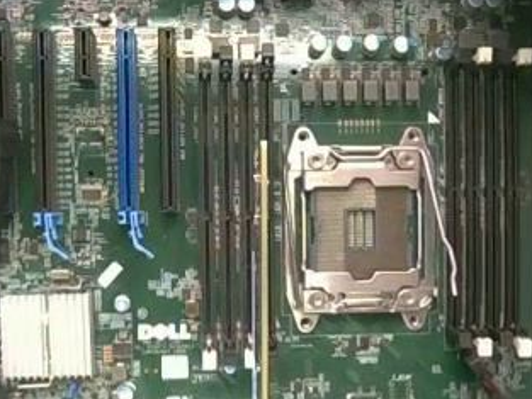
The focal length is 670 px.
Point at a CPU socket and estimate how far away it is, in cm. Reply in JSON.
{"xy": [359, 241], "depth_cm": 33.8}
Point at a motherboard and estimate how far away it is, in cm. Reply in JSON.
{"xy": [367, 67], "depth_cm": 33.8}
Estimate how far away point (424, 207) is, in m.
0.339
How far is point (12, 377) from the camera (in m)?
0.334
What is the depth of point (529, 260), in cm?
34.4
